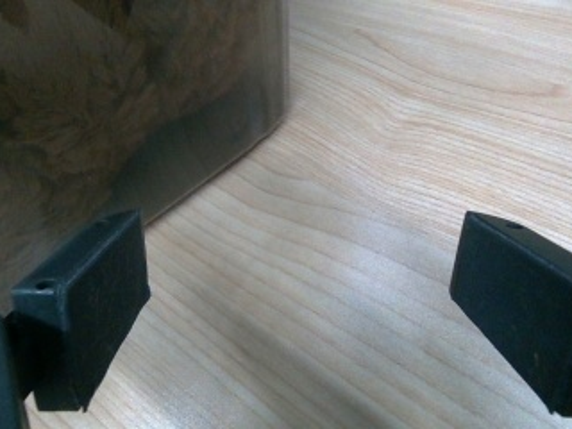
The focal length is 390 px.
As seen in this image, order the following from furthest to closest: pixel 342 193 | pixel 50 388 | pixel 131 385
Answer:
pixel 342 193, pixel 131 385, pixel 50 388

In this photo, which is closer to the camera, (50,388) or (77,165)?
(50,388)

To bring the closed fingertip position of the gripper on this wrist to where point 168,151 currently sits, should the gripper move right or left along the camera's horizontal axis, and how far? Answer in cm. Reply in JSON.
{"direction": "left", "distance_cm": 4.2}

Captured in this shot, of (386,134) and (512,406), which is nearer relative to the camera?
(512,406)

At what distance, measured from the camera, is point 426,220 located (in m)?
0.14

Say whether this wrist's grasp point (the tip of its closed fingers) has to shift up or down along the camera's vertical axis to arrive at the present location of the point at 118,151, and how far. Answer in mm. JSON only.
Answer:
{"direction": "up", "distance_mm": 27}

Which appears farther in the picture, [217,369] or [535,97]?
[535,97]

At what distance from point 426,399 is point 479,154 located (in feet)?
0.31

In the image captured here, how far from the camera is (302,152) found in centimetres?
16.7

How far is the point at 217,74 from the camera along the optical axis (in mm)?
133

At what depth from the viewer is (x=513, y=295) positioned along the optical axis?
0.264 ft

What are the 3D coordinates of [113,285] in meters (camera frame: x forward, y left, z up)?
(0.076, 0.035, -0.014)

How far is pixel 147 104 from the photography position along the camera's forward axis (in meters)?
0.12

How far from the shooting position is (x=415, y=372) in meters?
0.12

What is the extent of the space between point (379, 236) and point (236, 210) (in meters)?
0.06

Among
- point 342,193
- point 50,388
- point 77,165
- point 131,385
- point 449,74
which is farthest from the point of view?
point 449,74

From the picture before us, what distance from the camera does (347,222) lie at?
0.483ft

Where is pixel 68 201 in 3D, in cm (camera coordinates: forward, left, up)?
(9.9, 5.8, 0.4)

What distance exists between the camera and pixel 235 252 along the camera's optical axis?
0.477 ft

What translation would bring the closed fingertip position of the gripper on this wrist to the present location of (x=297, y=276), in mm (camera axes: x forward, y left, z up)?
(25, -3, -15)

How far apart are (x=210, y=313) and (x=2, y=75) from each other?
9.1 cm

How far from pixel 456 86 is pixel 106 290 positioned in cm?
16.8

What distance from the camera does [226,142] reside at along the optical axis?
0.16 metres

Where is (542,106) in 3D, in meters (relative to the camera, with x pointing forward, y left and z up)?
(0.166, -0.105, 0.044)

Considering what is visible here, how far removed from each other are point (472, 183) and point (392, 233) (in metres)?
0.04

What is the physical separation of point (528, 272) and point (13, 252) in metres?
0.12

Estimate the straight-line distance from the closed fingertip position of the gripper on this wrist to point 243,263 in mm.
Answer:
36
